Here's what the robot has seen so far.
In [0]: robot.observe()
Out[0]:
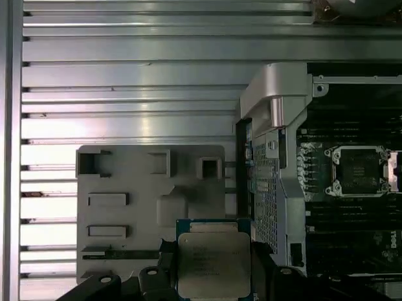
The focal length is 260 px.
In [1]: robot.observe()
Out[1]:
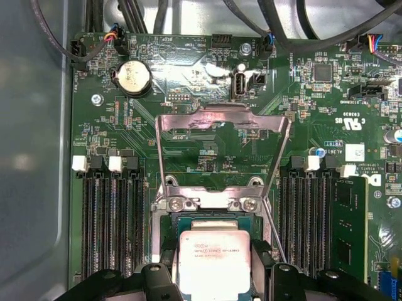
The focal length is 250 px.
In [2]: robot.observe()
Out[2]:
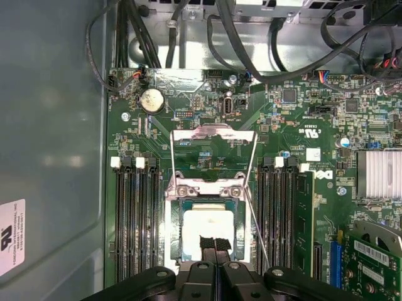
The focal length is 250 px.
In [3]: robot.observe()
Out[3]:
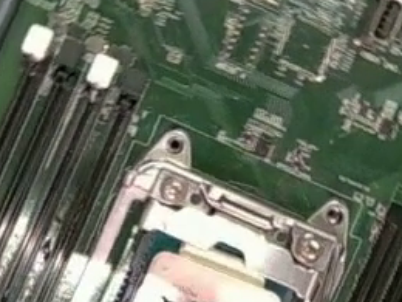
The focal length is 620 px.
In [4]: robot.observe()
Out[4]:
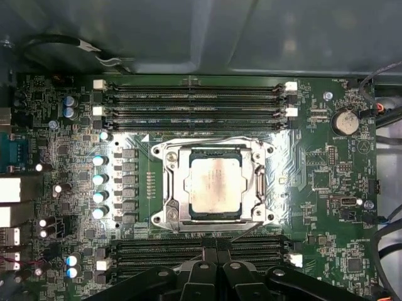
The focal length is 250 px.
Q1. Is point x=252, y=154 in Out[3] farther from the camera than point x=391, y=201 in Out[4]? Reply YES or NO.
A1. NO

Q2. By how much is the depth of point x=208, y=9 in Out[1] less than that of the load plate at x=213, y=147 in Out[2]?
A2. 4.8cm

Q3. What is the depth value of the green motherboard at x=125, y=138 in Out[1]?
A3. 16.1cm

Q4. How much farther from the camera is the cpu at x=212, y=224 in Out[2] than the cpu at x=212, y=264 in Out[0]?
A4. 6.6cm

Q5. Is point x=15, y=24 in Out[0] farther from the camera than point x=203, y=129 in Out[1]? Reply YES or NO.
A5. YES

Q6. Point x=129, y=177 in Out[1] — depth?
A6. 15.1cm

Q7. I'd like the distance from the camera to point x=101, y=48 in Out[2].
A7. 21.1cm

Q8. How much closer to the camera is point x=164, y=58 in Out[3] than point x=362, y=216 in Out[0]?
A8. 17.8cm

